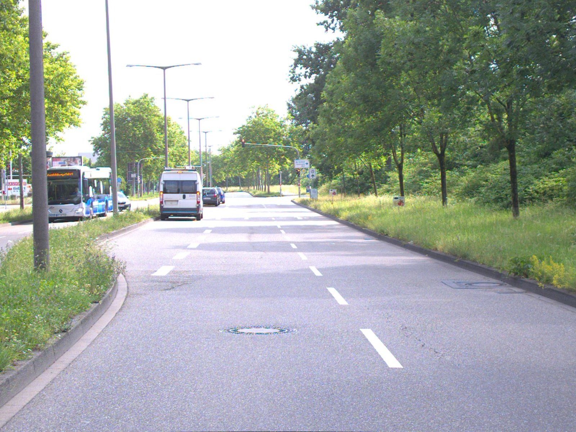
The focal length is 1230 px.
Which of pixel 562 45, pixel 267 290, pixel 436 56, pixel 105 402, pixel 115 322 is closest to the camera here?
pixel 105 402

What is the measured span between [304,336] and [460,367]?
8.85 feet

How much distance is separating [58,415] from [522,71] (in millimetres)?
20923

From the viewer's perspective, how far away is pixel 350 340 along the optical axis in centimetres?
1301

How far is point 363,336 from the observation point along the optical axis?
1325 centimetres

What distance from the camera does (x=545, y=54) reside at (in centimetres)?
2494

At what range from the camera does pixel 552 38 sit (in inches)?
969

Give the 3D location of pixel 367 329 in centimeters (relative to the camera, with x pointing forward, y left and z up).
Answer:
(1405, -90, -128)

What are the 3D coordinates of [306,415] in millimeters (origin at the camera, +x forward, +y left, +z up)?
(8593, -129, -1383)

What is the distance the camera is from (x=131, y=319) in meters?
14.9

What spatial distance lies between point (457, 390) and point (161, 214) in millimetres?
51375

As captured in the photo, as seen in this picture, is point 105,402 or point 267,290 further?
point 267,290

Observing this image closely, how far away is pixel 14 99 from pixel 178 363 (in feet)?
149

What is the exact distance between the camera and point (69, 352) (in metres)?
11.2

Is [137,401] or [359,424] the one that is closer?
[359,424]

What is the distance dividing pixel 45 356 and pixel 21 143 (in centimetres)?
6185

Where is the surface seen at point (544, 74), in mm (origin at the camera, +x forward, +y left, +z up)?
(25608, -5298, 2902)

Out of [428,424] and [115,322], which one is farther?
[115,322]

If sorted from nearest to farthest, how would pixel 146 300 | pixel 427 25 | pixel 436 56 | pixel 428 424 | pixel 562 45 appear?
pixel 428 424 < pixel 146 300 < pixel 562 45 < pixel 427 25 < pixel 436 56

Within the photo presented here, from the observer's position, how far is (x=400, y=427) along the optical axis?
26.9 ft

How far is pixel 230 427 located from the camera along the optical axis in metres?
8.20

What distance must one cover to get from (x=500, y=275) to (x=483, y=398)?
13061 mm

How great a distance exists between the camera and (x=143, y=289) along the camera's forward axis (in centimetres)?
1938
